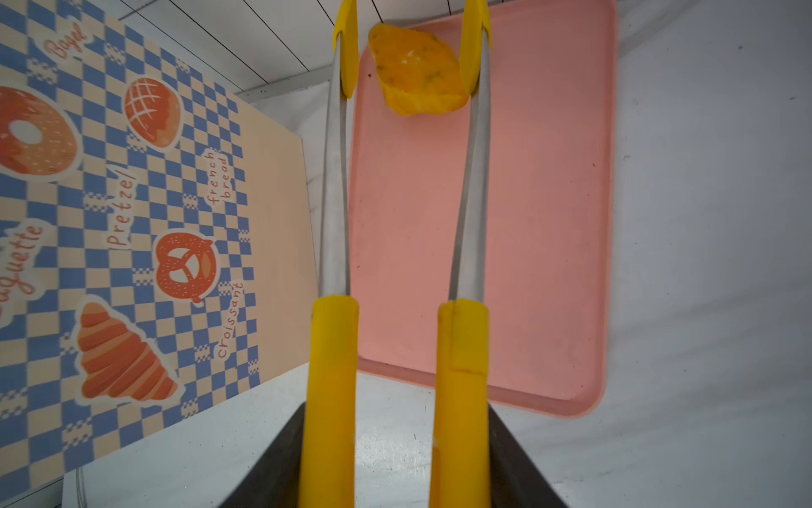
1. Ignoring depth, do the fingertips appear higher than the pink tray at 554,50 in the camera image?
No.
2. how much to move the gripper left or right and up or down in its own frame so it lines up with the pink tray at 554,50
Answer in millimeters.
156 mm right, 131 mm up.
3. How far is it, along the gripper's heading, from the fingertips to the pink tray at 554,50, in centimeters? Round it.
28 cm.
